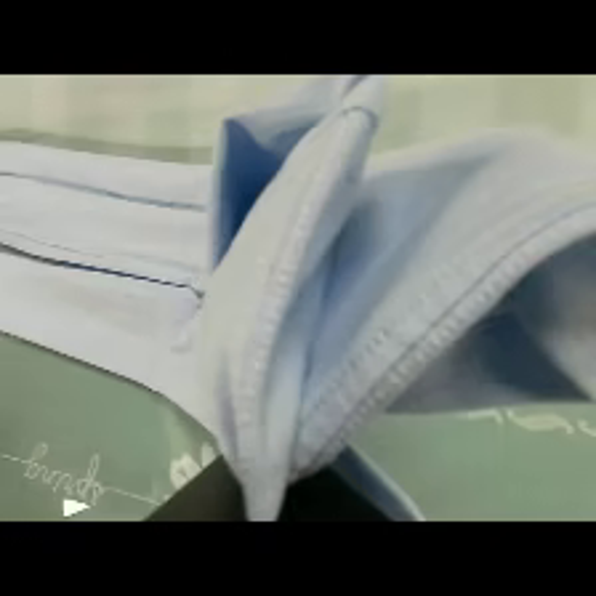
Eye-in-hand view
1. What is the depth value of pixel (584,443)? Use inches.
12.2 inches.
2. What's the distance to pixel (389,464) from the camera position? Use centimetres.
36.9 centimetres.
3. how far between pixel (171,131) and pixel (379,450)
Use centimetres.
25.4 centimetres.
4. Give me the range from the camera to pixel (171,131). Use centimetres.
42.1 centimetres.
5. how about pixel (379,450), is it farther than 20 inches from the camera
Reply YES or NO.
NO.
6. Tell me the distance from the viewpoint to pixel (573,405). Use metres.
0.311 metres.
